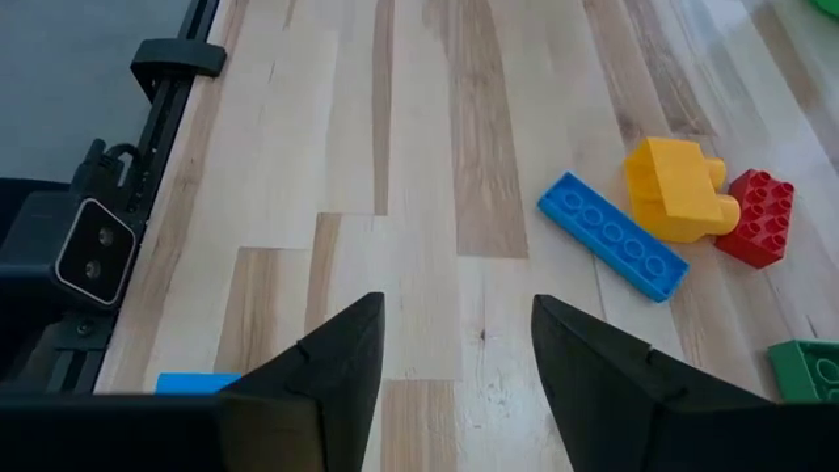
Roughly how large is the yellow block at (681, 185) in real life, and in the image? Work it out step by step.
Real size ≈ 7.1 cm
Endpoints: (672, 139), (692, 242)
Size in the image = √((692 - 672)² + (242 - 139)²) = 105 px
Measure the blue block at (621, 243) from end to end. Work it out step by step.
Real size ≈ 9.7 cm
Endpoints: (551, 189), (676, 286)
Size in the image = √((676 - 551)² + (286 - 189)²) = 158 px
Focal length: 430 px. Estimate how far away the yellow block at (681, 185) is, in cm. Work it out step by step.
Depth = focal length × real size / size in the image = 430 × 7.1 / 105 = 29.1 cm
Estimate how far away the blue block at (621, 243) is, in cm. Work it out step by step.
Depth = focal length × real size / size in the image = 430 × 9.7 / 158 = 26.4 cm
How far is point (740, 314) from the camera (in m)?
0.267
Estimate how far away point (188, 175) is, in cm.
27.0
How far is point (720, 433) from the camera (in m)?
0.048
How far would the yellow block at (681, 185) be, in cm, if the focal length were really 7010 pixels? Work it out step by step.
Depth = focal length × real size / size in the image = 7010 × 7.1 / 105 = 474.0 cm
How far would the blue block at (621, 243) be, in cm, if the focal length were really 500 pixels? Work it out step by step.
Depth = focal length × real size / size in the image = 500 × 9.7 / 158 = 30.7 cm
